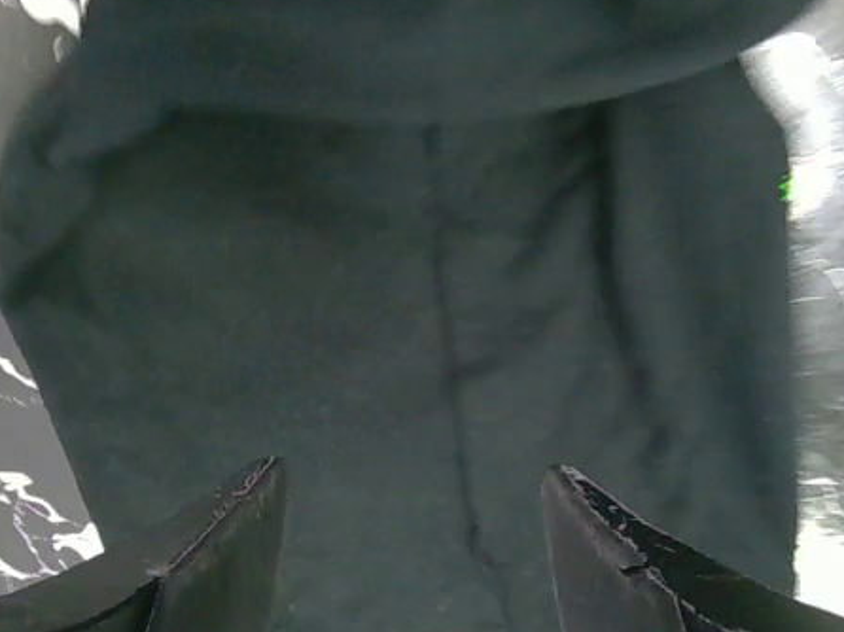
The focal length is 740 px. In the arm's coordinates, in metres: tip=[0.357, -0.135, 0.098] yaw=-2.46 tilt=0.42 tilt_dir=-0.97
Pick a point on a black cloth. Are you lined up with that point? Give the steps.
Black cloth: pixel (404, 210)
Spot straight below the gripper: (409, 323)
Gap right in the picture ≈ -0.001 m
Gap up in the picture ≈ 0.035 m
Picture right, in the arm's axes = (cos(yaw), sin(yaw)) = (cos(-2.46), sin(-2.46)) = (-0.777, -0.630)
Picture up, in the arm's axes = (-sin(yaw), cos(yaw)) = (0.630, -0.777)
Move = gap right × picture right + gap up × picture up = -0.001 × (-0.777, -0.630) + 0.035 × (0.630, -0.777) = (0.023, -0.027) m
Goal = tip + move = (0.357, -0.135) + (0.023, -0.027) = (0.380, -0.162) m
Length of the move = √(0.023² + (-0.027)²) = 0.035 m
Lined up (within 0.02 m)? 0.035 ≥ 0.02, so no
